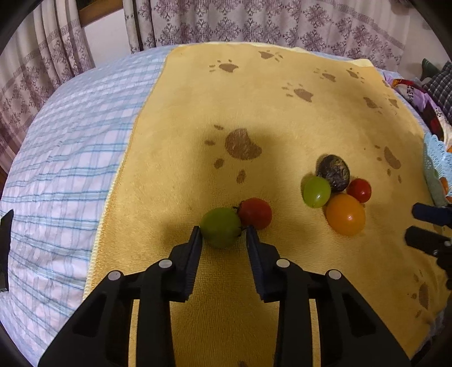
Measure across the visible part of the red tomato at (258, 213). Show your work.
True span: about 2.8 cm
Edges: (238, 208), (272, 217)
Span in the image = sqrt((272 - 238)^2 + (217 - 208)^2) = 35 px
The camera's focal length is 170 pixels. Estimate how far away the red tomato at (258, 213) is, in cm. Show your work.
Distance from the camera = focal length * true span / span in the image = 170 * 2.8 / 35 = 13.6 cm
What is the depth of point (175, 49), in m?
0.333
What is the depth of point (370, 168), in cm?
17.2
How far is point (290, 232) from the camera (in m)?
0.137
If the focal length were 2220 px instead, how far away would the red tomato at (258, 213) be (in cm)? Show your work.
Distance from the camera = focal length * true span / span in the image = 2220 * 2.8 / 35 = 177.6 cm
